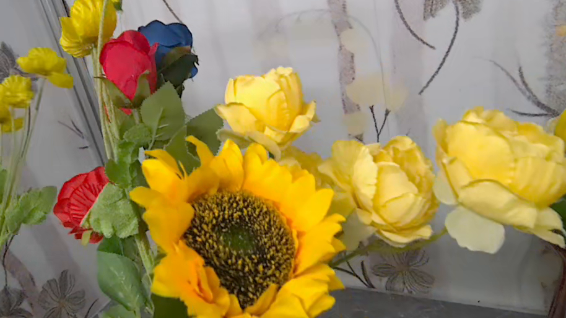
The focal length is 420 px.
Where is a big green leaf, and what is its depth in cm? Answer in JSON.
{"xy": [121, 282], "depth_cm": 39.6}
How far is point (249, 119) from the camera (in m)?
0.205
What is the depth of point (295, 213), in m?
0.201
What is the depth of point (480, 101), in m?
0.565
